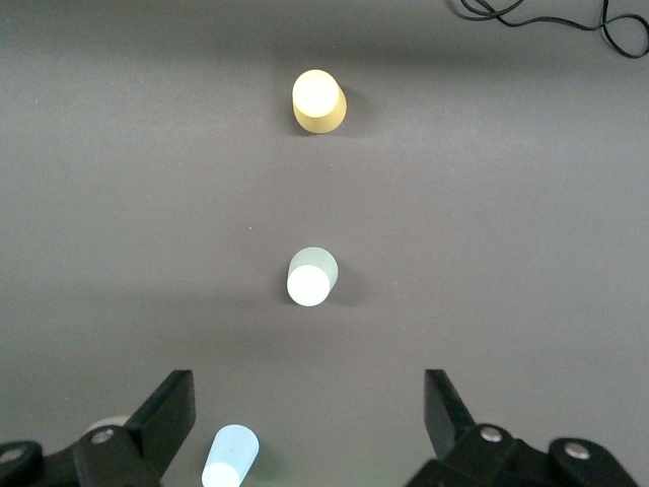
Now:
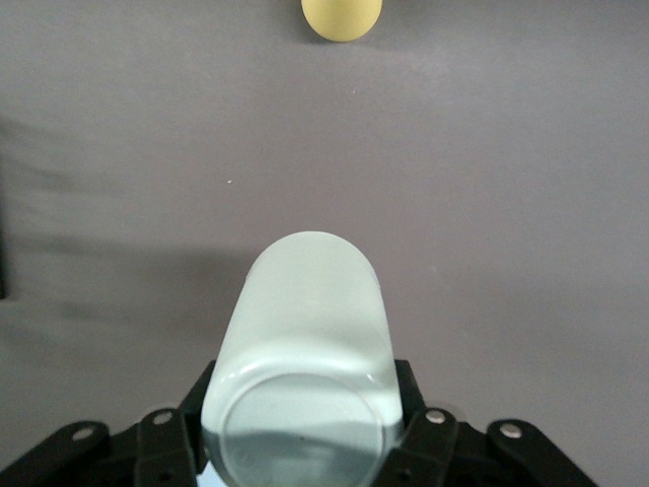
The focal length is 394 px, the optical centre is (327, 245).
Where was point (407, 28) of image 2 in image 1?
[364, 123]
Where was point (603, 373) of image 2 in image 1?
[531, 357]
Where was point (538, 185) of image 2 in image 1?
[465, 220]
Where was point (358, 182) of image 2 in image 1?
[338, 225]
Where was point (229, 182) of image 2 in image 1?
[250, 229]
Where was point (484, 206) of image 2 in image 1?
[428, 237]
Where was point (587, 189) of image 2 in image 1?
[500, 221]
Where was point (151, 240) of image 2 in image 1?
[198, 271]
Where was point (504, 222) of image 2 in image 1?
[443, 248]
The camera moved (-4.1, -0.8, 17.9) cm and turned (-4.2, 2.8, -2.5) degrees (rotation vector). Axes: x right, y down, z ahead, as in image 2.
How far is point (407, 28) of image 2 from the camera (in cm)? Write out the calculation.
Same point in image 1: (364, 123)
Lens distortion: small
Corrected for the turn = (364, 123) rotated by (4.2, -2.8, 2.5) degrees = (351, 92)
Parallax in y = 92 − 28 = 64 px
Pixels from centre = 92 − 245 = -153 px
Depth = (focal length × move down − pixels from centre × move ahead) ÷ parallax = (394 × (-0.8) − (-153) × 17.9) ÷ 64 = (-315.2 − (-2738.7)) ÷ 64 = 2423.5 ÷ 64 = 37.9 cm
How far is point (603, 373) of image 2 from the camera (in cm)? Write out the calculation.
Same point in image 1: (531, 357)
Lens distortion: small
Corrected for the turn = (531, 357) rotated by (4.2, -2.8, 2.5) degrees = (500, 332)
Parallax in x = 500 − 603 = -103 px
Pixels from centre = 500 − 327 = 173 px
Depth = (focal length × move right − pixels from centre × move ahead) ÷ parallax = (394 × (-4.1) − 173 × 17.9) ÷ (-103) = (-1615.4 − 3096.7) ÷ (-103) = -4712.1 ÷ (-103) = 45.7 cm
